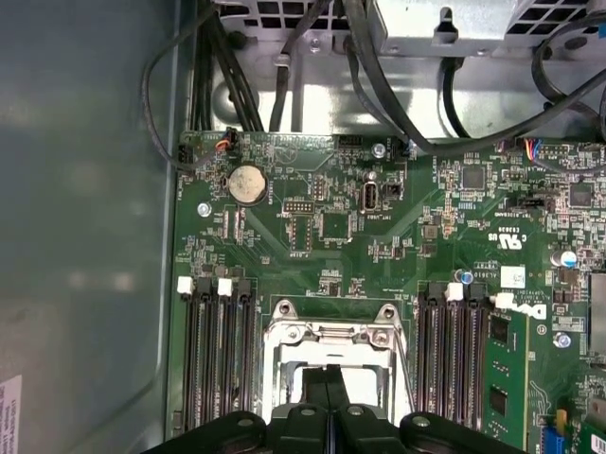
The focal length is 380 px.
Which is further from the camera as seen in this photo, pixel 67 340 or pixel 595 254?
pixel 595 254

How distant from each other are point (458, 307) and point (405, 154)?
0.085 meters

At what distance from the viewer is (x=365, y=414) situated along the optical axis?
0.109 metres

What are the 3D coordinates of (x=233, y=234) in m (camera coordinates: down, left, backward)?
(0.002, 0.037, -0.206)

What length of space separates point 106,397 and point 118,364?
14mm

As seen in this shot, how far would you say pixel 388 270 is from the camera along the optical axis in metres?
0.203

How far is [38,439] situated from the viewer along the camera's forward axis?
0.363 ft

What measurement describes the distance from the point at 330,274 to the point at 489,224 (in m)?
0.090

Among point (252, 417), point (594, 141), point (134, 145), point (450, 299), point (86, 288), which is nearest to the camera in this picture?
point (252, 417)

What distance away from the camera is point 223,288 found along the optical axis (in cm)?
18.7

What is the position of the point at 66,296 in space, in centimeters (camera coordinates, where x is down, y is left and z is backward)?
(2.2, 7.7, -12.2)

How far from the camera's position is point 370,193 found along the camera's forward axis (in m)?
0.192

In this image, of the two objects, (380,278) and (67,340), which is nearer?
(67,340)

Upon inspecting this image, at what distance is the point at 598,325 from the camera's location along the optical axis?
194 millimetres

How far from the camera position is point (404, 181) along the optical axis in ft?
0.671

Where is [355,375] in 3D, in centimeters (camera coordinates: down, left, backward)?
(7.4, -2.8, -19.2)

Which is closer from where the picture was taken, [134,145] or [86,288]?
[86,288]

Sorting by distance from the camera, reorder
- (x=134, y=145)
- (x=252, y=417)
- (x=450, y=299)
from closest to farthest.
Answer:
(x=252, y=417) → (x=134, y=145) → (x=450, y=299)

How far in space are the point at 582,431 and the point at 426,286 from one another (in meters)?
0.096

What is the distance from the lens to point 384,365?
0.640 ft

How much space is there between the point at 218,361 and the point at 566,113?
0.242 meters

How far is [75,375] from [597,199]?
257 mm

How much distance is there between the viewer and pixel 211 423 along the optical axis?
10.2cm
